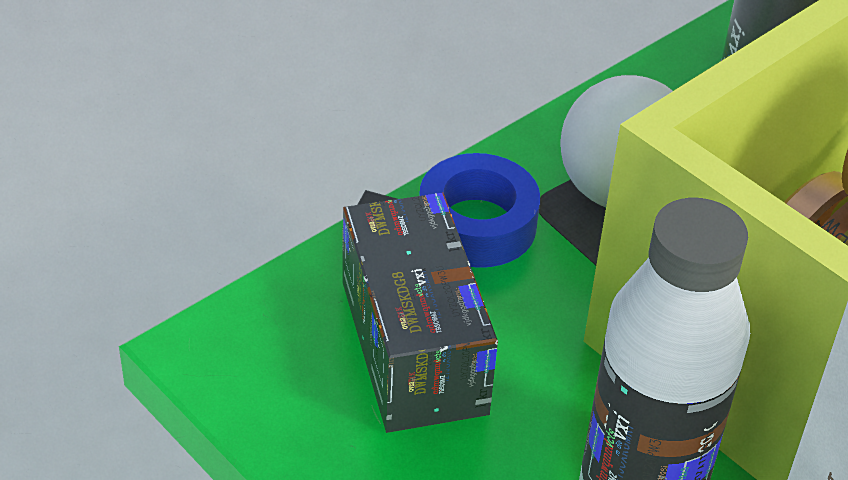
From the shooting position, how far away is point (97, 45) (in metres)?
1.741

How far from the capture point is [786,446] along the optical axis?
597 millimetres

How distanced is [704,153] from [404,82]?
116.0cm

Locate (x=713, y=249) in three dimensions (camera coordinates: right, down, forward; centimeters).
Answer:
(9.1, 0.3, 50.5)

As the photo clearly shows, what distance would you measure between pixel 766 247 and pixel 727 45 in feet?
0.770

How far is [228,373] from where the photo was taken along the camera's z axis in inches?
25.51

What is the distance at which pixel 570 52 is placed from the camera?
1.766 meters

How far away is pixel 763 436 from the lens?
60.4 centimetres

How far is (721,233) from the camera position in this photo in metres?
0.510

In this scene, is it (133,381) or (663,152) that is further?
(133,381)

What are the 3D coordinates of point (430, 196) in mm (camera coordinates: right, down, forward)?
(3, -18, 658)

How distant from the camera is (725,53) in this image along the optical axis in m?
0.769

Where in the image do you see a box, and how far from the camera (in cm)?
(417, 312), 61.3 cm

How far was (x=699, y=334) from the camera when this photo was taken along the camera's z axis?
0.519 meters

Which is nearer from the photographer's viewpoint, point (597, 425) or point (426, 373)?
point (597, 425)

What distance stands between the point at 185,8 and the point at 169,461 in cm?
62.8

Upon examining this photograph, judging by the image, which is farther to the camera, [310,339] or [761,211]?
[310,339]

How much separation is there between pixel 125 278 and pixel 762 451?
98.1 centimetres
